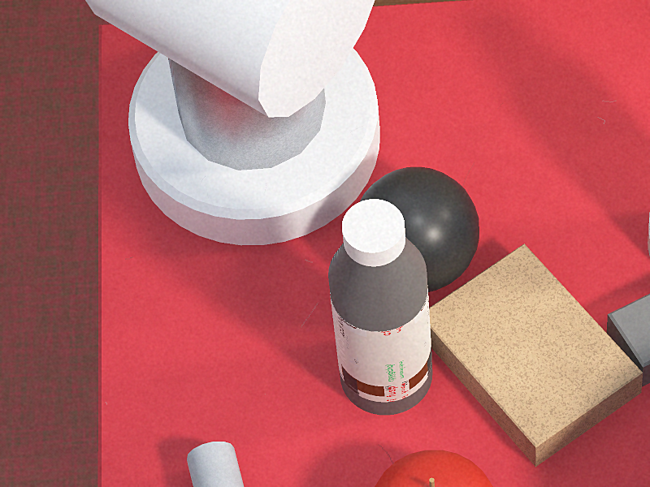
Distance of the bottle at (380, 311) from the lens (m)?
Roughly 1.37 m

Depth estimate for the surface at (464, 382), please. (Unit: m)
Roughly 1.46 m

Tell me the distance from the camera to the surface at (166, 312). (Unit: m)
Roughly 1.50 m

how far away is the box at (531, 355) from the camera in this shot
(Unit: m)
Roughly 1.44 m

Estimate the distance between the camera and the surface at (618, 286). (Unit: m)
Roughly 1.49 m

